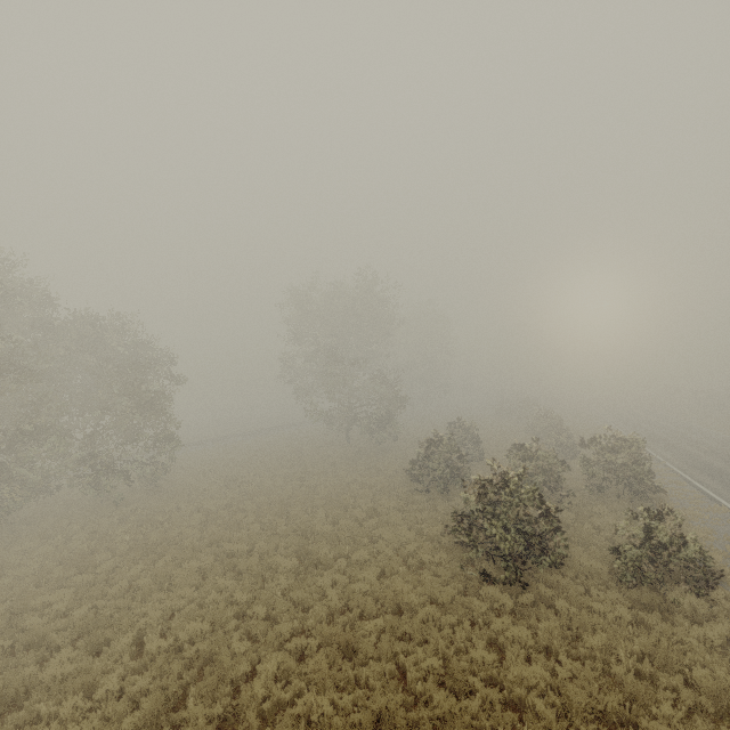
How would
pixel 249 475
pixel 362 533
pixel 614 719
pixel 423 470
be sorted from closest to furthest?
pixel 614 719, pixel 362 533, pixel 423 470, pixel 249 475

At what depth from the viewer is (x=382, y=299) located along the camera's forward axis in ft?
113

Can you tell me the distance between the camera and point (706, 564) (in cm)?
1063

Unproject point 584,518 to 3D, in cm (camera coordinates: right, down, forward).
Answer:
(945, 660, 1570)

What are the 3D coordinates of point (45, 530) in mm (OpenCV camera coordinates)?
(-15614, 8099, 17812)

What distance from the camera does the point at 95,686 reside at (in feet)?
28.5

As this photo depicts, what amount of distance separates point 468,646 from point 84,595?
12.3m

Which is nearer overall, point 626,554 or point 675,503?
point 626,554

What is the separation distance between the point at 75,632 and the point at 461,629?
10.8 meters

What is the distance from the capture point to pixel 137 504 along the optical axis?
21.2 m

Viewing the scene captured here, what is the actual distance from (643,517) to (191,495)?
78.2ft

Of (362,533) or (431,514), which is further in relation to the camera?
(431,514)

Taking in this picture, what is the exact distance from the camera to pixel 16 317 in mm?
18234

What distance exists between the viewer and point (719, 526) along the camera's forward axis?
1513 cm

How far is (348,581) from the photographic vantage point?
12.4 m

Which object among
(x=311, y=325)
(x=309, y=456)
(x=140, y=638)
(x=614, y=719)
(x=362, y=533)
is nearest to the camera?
(x=614, y=719)

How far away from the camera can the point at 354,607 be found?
35.6ft

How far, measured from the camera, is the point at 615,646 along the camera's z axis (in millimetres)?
8961

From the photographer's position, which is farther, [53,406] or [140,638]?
[53,406]

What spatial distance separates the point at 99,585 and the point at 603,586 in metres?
16.3
